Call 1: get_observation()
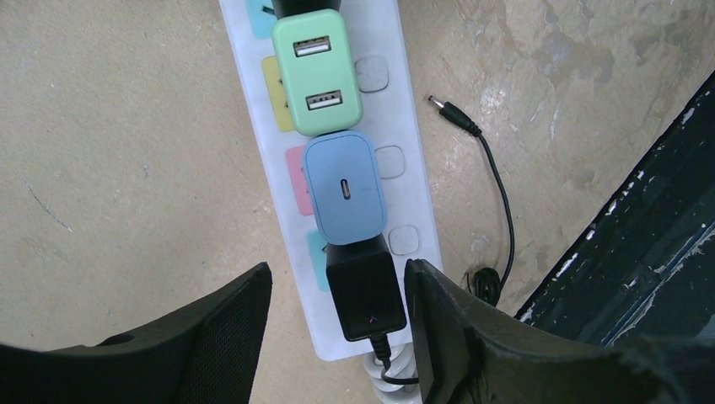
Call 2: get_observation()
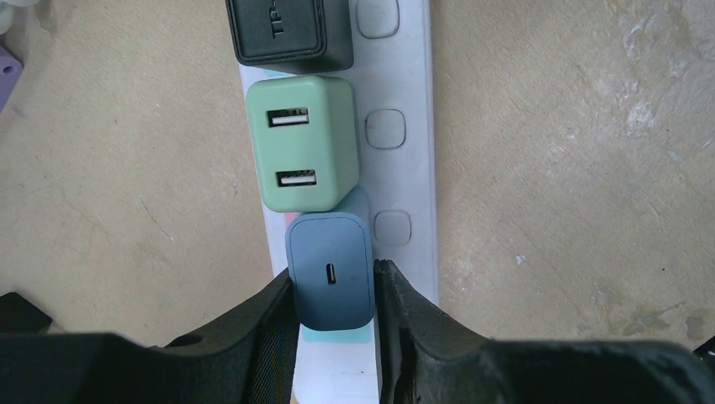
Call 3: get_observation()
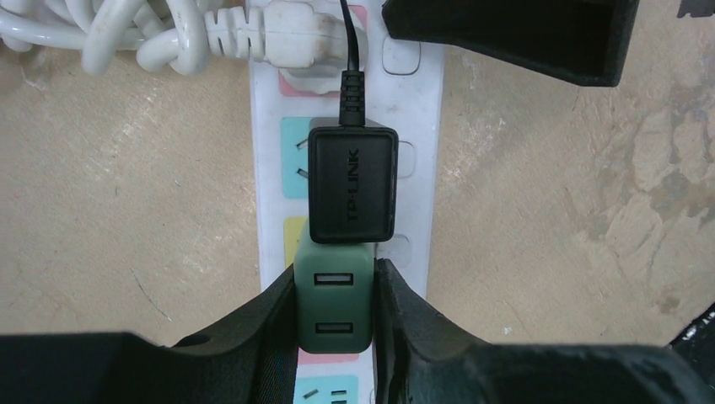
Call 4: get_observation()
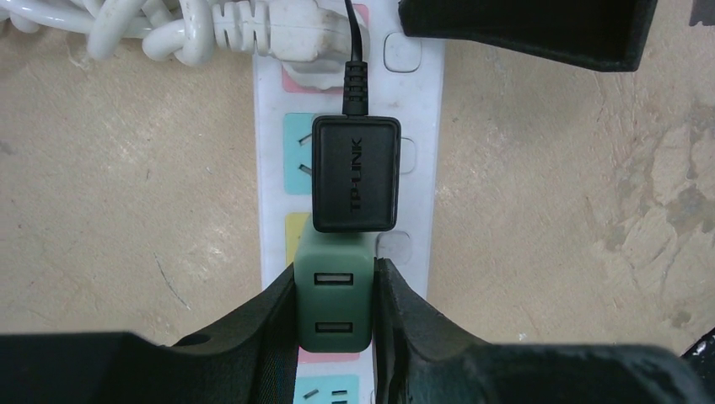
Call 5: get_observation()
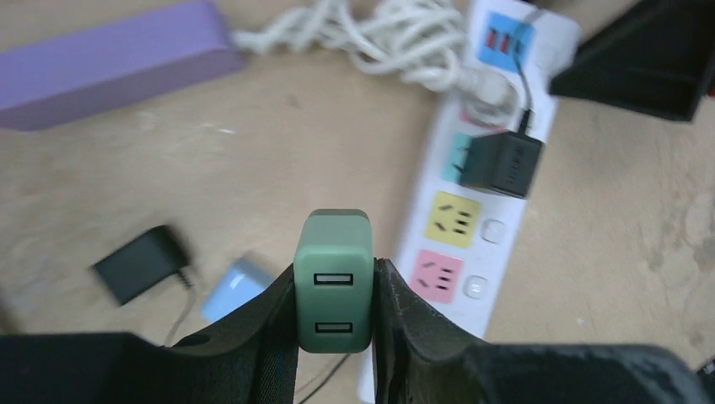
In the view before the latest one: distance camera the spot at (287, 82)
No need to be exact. 15 centimetres
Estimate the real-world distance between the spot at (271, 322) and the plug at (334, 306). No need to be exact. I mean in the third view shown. 4 centimetres
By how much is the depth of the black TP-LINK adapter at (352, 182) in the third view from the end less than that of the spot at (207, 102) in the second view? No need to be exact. 8 centimetres
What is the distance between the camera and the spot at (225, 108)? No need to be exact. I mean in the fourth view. 17 centimetres
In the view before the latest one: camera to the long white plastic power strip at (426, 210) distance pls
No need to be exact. 17 centimetres
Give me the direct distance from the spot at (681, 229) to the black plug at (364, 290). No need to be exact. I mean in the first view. 23 centimetres
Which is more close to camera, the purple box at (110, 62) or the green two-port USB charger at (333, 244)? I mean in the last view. The green two-port USB charger
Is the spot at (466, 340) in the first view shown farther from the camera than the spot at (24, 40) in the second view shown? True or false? False
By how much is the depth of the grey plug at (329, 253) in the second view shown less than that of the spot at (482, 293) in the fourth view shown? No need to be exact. 9 centimetres
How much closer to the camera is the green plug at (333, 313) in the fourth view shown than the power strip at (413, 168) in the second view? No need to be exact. 4 centimetres
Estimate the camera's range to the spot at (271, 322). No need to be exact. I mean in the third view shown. 9 centimetres
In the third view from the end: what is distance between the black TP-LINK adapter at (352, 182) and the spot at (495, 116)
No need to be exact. 11 centimetres
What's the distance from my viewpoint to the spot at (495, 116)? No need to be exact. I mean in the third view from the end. 18 centimetres
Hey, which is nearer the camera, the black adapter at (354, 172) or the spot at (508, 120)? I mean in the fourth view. The black adapter at (354, 172)
